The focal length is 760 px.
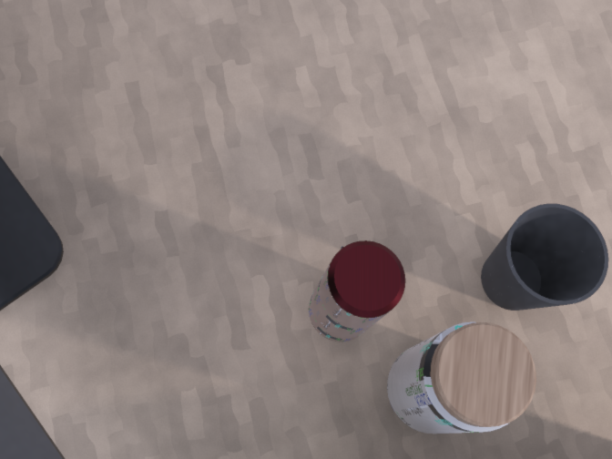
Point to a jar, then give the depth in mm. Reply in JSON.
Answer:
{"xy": [463, 380], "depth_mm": 483}

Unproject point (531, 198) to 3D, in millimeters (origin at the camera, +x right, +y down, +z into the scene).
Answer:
(200, -27, 679)

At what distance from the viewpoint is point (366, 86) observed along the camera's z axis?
693 millimetres

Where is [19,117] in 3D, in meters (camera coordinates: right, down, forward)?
(-0.250, -0.097, 0.653)

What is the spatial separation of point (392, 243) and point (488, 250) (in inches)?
3.33

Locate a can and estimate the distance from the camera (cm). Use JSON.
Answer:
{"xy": [356, 290], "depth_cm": 50.3}

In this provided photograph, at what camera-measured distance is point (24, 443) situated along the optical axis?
425 millimetres

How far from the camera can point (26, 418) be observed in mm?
475

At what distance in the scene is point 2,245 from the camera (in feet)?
2.006

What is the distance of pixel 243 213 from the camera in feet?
2.131

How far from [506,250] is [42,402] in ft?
1.236

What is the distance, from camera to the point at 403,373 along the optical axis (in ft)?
1.837

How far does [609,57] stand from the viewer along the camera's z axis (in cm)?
72.6

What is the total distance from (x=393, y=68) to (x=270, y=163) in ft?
0.486

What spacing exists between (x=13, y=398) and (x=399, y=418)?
300mm

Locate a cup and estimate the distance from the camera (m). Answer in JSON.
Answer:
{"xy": [546, 260], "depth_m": 0.642}

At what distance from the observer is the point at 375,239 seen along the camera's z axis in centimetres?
65.5
